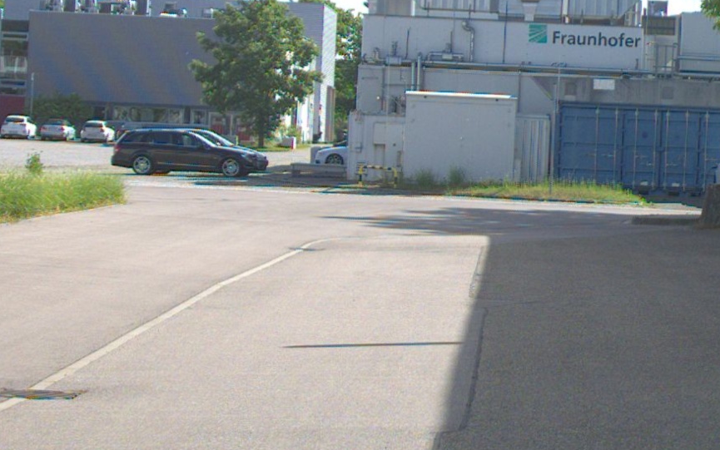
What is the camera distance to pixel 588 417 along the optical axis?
15458 mm

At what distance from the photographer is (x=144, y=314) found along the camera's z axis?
24152 millimetres

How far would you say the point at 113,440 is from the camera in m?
14.5

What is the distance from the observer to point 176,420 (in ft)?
50.6

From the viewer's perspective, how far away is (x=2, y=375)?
59.5 feet

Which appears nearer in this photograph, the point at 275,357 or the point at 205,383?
the point at 205,383

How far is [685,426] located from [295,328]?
795 cm

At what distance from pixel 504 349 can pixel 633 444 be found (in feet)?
20.9

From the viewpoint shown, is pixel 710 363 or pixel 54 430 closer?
pixel 54 430

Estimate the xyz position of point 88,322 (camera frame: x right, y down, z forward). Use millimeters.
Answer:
(-2145, 764, 22719)

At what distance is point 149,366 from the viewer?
1921 cm

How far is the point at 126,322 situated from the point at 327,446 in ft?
30.1

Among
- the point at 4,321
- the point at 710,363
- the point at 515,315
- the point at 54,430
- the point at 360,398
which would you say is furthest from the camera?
the point at 515,315

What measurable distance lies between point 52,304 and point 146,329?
2248 mm

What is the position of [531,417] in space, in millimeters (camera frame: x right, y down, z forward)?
(926, 1033, 15402)

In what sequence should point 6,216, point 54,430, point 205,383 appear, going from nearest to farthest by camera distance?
point 54,430 < point 205,383 < point 6,216

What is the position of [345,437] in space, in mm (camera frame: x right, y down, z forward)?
(-75, 1061, 14399)

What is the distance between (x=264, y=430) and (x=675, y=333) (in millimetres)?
7896

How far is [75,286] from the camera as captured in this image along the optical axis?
87.8 feet

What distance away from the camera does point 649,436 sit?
14492 mm

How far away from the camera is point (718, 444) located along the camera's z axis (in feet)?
46.6

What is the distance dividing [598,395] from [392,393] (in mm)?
1236

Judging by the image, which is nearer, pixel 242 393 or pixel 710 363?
pixel 242 393
